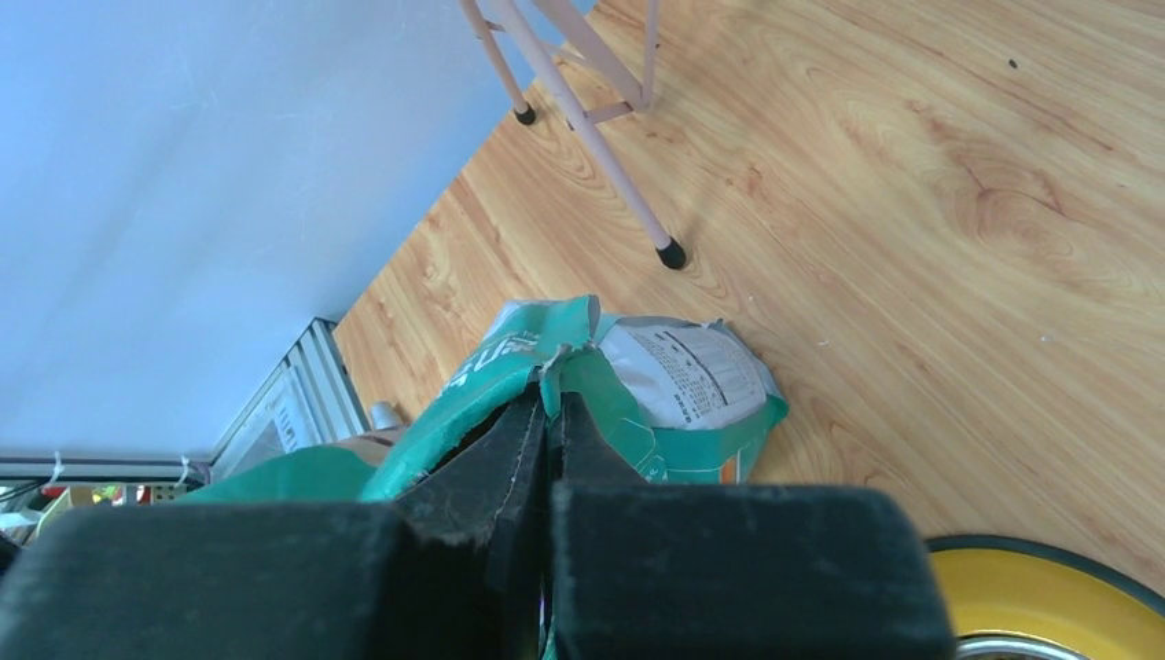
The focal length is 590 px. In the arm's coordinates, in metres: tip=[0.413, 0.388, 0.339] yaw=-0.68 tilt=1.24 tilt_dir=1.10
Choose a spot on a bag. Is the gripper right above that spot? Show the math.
Bag: pixel (687, 371)
Going straight down, the gripper lands at: (808, 469)
Error right in the image ~ -0.028 m
Error up in the image ~ 0.043 m
Image right, in the arm's axes = (cos(yaw), sin(yaw)) = (cos(-0.68), sin(-0.68)) = (0.778, -0.629)
Image up, in the arm's axes = (-sin(yaw), cos(yaw)) = (0.629, 0.778)
Move = error right * image right + error up * image up = -0.028 * (0.778, -0.629) + 0.043 * (0.629, 0.778) = (0.005, 0.051) m
Target = tip + move = (0.413, 0.388) + (0.005, 0.051) = (0.418, 0.439) m
Distance to move = sqrt(0.005**2 + 0.051**2) = 0.051 m
Lined up (within 0.02 m)? 0.051 >= 0.02, so no
